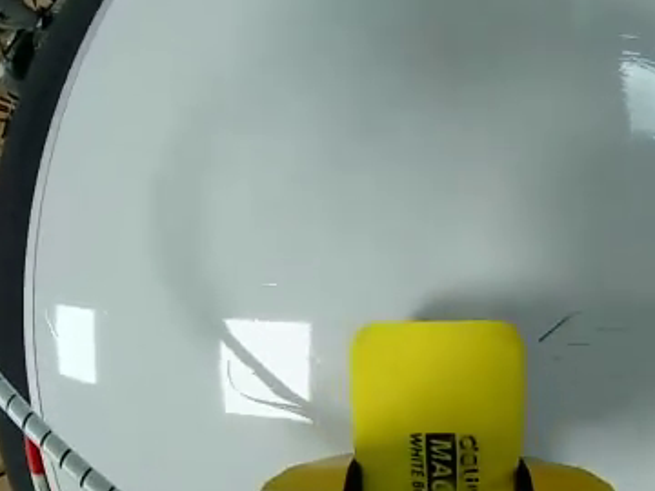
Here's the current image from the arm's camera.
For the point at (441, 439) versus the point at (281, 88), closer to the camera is the point at (441, 439).
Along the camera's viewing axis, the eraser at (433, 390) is 9 centimeters out.
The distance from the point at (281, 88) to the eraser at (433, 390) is 16 centimeters.
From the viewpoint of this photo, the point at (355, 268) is 16 centimeters away.
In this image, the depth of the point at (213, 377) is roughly 17 centimeters.
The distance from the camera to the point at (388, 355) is 10 centimeters.
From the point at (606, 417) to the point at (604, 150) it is 13 centimeters.
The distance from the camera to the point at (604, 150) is 14 centimeters.
